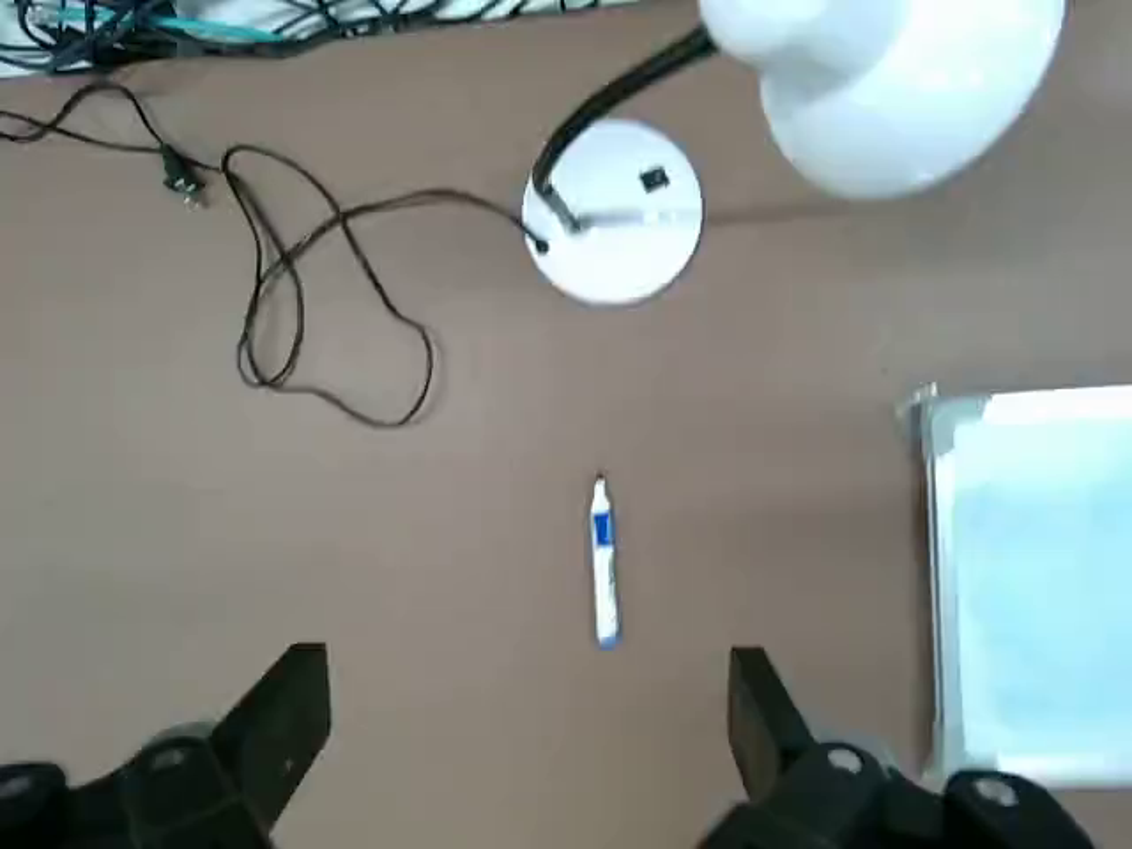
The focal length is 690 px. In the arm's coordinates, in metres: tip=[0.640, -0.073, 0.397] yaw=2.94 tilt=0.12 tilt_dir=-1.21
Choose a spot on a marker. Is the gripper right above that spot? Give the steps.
Marker: pixel (607, 619)
Where the gripper would land: (598, 485)
Error right in the picture ≈ 0.007 m
Error up in the picture ≈ -0.105 m
Picture right, in the arm's axes = (cos(yaw), sin(yaw)) = (cos(2.94), sin(2.94)) = (-0.980, 0.200)
Picture up, in the arm's axes = (-sin(yaw), cos(yaw)) = (-0.200, -0.980)
Move = error right × picture right + error up × picture up = 0.007 × (-0.980, 0.200) + (-0.105) × (-0.200, -0.980) = (0.014, 0.104) m
New position = tip + move = (0.640, -0.073) + (0.014, 0.104) = (0.654, 0.031) m
Length of the move = √(0.014² + 0.104²) = 0.105 m
Lined up (within 0.02 m)? 0.105 ≥ 0.02, so no
